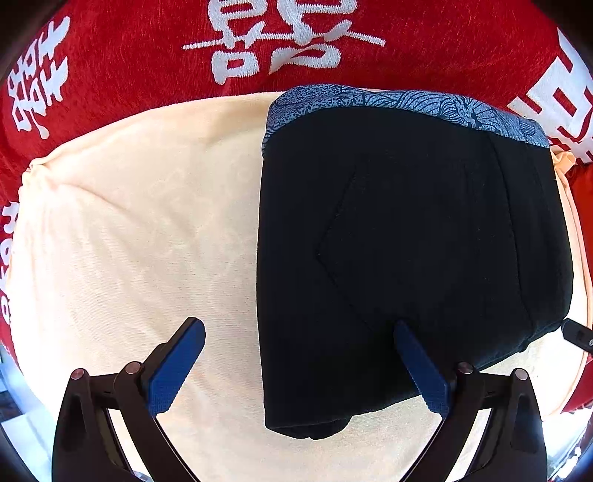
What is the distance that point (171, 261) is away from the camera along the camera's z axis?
0.18 metres

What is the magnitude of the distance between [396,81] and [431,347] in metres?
0.22

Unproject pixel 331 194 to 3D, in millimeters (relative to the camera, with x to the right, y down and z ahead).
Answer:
(16, -28, 109)

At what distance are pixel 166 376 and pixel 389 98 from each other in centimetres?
18.6

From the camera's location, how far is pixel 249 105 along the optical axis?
6.89 inches

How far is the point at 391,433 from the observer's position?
0.13 meters

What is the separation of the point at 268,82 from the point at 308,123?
0.09 metres

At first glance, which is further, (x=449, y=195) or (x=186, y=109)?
(x=186, y=109)

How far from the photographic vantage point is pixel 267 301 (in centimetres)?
10.6

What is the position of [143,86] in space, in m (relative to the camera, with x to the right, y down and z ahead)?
(-0.170, -0.182, 0.155)

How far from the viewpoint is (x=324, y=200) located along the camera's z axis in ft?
0.36

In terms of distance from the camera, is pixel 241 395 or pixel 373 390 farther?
pixel 241 395

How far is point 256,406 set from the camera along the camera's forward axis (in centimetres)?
15.9

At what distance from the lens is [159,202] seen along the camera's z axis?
187mm

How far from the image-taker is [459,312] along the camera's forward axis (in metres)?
0.10

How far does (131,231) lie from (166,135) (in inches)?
4.29

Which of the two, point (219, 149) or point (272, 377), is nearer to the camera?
point (272, 377)
